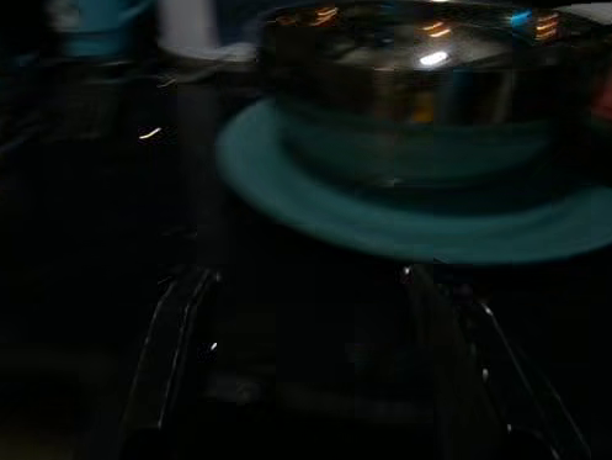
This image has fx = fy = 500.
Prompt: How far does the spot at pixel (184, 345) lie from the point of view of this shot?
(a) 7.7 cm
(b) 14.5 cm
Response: (a) 7.7 cm

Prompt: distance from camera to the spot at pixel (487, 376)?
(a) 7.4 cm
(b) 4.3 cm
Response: (a) 7.4 cm

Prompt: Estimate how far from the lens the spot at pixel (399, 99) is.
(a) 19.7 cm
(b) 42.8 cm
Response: (a) 19.7 cm

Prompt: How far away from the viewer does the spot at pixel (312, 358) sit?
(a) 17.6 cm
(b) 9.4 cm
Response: (a) 17.6 cm

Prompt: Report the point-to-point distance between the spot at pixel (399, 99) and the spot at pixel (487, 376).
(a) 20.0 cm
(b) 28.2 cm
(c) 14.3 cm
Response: (c) 14.3 cm

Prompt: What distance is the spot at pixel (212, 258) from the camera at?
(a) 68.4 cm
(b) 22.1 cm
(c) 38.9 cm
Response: (b) 22.1 cm

